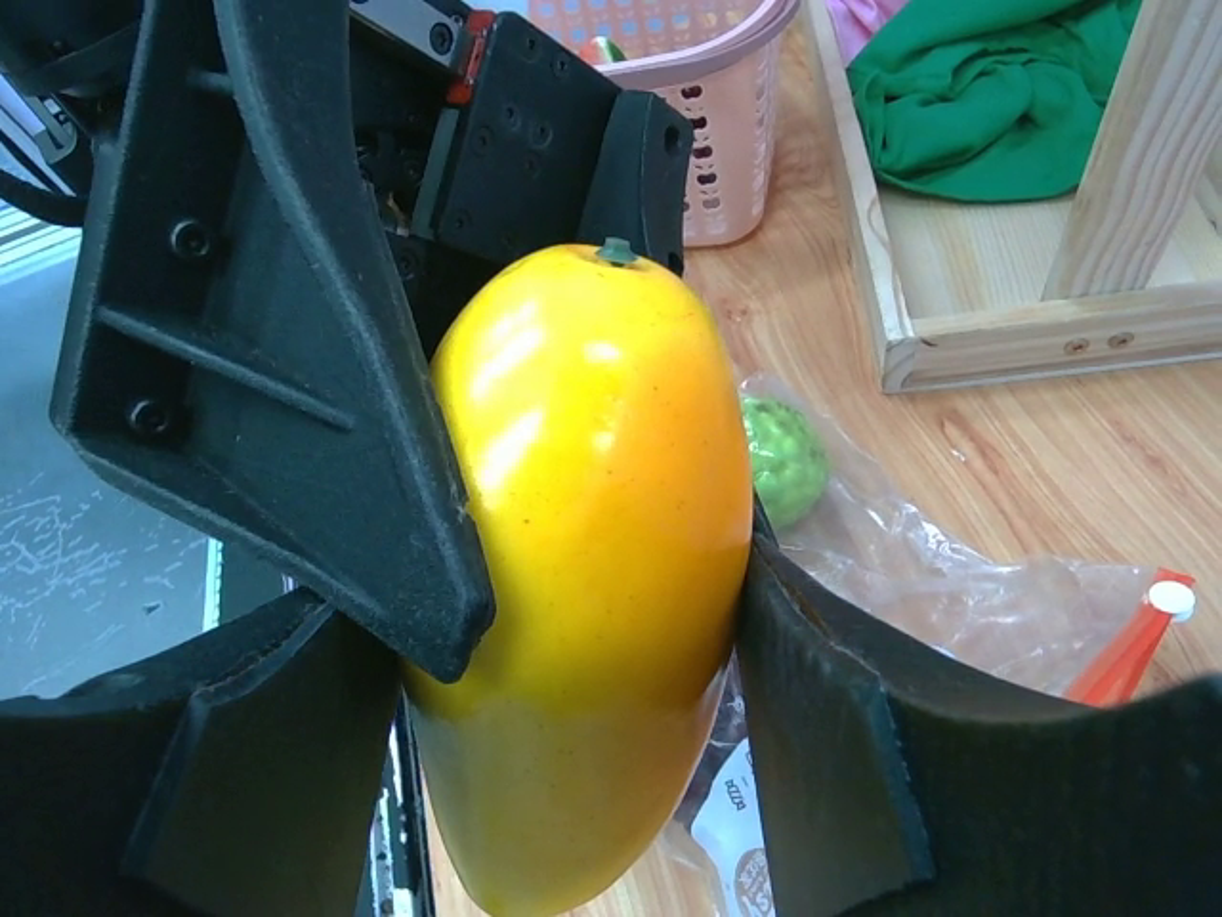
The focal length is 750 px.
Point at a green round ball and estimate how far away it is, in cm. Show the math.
Location: (791, 472)
Opposite edges: (778, 400), (799, 520)
Size in the image = sqrt((799 - 778)^2 + (520 - 400)^2) = 122 px
Physical size ≈ 6.5 cm
Depth = focal length * physical size / size in the image = 750 * 6.5 / 122 = 40.0 cm
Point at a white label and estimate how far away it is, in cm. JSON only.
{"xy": [728, 830], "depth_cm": 28.9}
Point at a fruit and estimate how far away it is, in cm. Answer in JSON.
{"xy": [583, 377], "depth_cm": 10.1}
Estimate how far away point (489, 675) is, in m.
0.107
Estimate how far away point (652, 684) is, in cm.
11.2
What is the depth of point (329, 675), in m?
0.099
